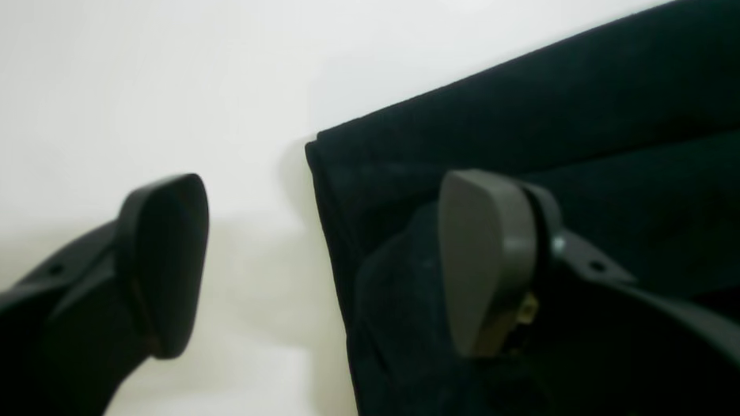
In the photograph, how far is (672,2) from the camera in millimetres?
165

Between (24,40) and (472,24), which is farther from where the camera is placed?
(24,40)

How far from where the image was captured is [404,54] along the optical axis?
19.5cm

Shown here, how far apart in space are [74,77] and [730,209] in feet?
1.09

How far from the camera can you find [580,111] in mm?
178

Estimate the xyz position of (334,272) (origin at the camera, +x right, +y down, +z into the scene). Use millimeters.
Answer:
(-19, 33, 217)

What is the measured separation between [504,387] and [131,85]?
0.833 ft

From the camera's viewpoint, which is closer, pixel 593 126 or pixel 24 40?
pixel 593 126

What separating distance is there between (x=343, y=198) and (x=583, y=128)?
10.5cm

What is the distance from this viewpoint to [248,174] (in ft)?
0.74

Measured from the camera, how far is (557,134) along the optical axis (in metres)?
0.18

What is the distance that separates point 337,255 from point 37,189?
21.6cm

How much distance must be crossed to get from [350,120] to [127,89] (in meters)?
0.14

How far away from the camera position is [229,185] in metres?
0.23

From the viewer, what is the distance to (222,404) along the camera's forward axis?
0.25 metres

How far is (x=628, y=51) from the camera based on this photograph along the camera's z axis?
169 mm

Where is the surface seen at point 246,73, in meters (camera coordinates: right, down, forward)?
(-0.064, -0.069, 0.219)

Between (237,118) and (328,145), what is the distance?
55 millimetres

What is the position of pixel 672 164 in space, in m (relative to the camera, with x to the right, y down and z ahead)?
(0.113, -0.016, 0.171)

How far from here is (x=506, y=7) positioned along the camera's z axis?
182mm
